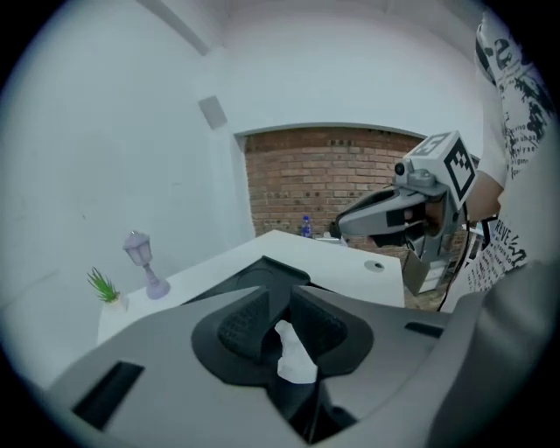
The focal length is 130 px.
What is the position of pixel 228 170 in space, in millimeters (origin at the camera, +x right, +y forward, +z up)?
(-438, 1036, 442)

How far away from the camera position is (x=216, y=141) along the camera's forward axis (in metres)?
0.972

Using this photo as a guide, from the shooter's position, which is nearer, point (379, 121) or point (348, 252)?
point (348, 252)

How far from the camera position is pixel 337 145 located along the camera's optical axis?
106.0 cm

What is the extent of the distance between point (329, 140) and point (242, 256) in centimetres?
120.4

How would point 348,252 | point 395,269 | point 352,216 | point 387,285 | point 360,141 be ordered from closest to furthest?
point 352,216
point 387,285
point 395,269
point 348,252
point 360,141

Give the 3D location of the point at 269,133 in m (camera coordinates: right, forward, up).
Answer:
(-0.102, 1.129, 0.856)

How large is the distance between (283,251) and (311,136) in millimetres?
1085

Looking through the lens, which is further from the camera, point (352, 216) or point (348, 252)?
point (348, 252)

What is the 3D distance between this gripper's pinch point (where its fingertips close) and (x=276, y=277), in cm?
22.1

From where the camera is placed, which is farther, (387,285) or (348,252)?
(348,252)

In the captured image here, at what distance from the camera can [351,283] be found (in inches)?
14.66

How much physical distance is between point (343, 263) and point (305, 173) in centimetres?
94.4

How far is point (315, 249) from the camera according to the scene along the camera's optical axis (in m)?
0.593

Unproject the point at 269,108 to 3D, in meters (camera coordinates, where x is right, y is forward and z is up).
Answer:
(-0.097, 0.918, 0.965)

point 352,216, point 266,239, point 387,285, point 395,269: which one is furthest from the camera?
point 266,239

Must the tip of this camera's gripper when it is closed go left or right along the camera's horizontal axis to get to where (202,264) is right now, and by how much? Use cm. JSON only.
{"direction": "left", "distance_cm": 34.1}

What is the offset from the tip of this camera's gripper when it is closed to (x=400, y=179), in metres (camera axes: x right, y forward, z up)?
(0.174, 0.045, 0.118)

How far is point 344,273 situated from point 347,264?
0.056 metres

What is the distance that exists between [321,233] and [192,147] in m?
1.358

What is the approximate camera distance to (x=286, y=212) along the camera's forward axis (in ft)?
4.355

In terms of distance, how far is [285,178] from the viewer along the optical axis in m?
1.234

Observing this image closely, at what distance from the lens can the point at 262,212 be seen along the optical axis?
137.3 cm

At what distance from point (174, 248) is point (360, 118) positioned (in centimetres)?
168.5

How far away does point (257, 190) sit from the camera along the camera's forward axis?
4.311ft

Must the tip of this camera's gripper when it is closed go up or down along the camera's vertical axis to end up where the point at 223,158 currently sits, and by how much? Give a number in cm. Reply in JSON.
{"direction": "up", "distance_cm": 59.4}

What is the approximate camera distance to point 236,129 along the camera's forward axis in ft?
3.289
